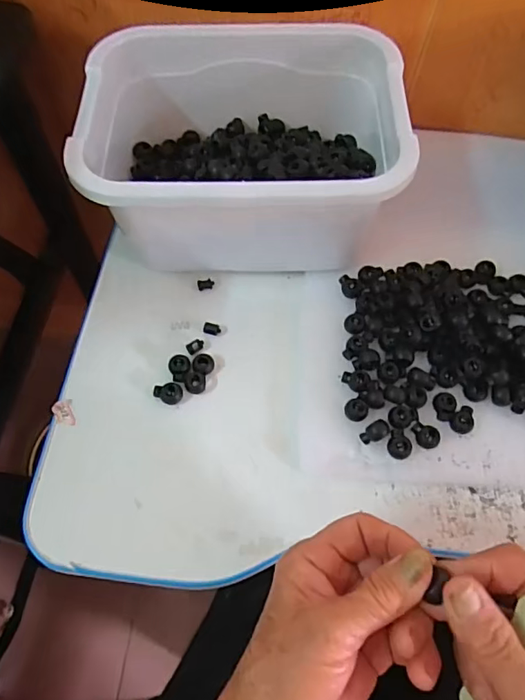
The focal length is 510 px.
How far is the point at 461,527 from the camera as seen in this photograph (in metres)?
0.37

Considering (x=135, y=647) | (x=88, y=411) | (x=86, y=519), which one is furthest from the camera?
(x=135, y=647)

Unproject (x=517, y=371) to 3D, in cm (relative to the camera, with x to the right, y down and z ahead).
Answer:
(20.0, 1.7, 40.3)

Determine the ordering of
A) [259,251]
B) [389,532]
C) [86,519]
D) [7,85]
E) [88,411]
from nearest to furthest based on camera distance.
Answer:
[389,532] < [86,519] < [88,411] < [259,251] < [7,85]

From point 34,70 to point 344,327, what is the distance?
39.8 centimetres

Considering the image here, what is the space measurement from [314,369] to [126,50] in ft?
1.01

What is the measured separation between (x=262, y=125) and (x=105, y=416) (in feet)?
0.99

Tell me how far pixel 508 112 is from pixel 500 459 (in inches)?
14.70

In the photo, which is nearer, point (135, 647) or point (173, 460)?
point (173, 460)

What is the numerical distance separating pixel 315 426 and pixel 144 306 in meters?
0.18

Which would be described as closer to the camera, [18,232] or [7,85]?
[7,85]

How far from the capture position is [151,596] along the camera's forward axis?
0.93 metres

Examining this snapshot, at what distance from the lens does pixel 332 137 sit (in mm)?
503

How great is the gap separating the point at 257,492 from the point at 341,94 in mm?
362

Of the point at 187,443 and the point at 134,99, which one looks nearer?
the point at 187,443

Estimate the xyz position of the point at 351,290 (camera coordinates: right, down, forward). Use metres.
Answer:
(0.077, -0.052, 0.444)

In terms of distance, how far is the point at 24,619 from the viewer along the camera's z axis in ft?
2.96

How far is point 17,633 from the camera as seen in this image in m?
0.89

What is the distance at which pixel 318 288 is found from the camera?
450mm

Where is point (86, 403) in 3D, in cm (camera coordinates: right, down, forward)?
(-13.9, 4.2, 40.3)

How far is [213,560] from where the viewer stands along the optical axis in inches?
14.10

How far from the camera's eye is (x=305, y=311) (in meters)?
0.44

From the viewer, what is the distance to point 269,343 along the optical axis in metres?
0.43
